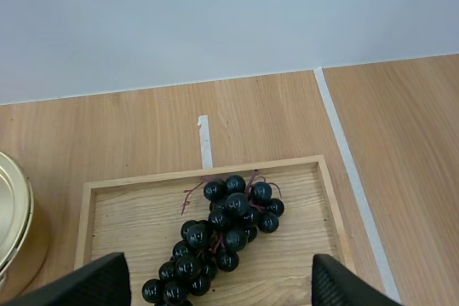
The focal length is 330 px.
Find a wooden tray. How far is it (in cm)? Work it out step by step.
Location: (131, 217)
Endpoints: (75, 266), (344, 230)
Apparent size = sqrt((344 - 75)^2 + (266 - 230)^2) = 271 px
Actual size: about 26.0 cm
Depth = focal length * actual size / apparent size = 330 * 26.0 / 271 = 31.7 cm
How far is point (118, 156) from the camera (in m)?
0.393
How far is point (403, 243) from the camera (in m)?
0.342
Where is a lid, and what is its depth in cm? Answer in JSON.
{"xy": [6, 188], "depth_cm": 29.7}
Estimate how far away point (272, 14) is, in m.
0.375
